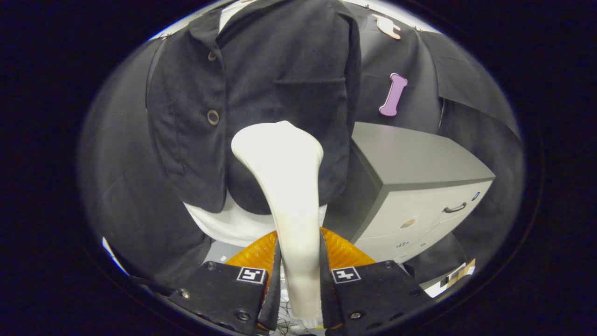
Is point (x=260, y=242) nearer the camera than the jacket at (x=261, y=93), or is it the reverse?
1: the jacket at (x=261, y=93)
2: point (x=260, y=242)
2
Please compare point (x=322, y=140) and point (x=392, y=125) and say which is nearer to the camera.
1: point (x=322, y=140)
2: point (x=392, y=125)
1
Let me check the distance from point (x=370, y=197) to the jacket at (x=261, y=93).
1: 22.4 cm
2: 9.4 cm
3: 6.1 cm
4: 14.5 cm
1
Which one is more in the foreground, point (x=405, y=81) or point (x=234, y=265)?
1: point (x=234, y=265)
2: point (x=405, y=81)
1
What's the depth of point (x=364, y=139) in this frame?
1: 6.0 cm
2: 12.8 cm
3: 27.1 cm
3
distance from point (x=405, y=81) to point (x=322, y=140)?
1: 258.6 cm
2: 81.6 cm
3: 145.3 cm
2
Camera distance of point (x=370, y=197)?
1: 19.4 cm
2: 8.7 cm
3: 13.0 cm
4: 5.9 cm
1
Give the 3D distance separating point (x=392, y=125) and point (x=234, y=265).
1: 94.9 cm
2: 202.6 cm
1
